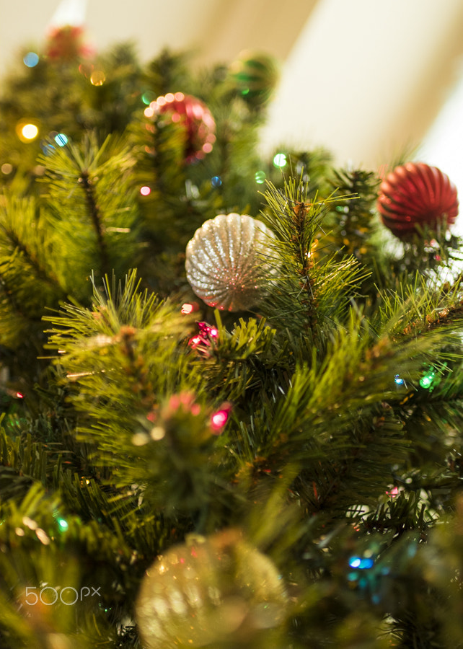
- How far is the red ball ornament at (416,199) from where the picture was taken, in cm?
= 46.3
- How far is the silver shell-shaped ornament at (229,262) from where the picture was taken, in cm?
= 40.9
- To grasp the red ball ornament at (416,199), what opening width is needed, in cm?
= 5.8
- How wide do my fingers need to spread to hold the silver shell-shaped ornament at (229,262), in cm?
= 6.3
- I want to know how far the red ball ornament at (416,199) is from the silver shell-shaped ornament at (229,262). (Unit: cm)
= 15.3
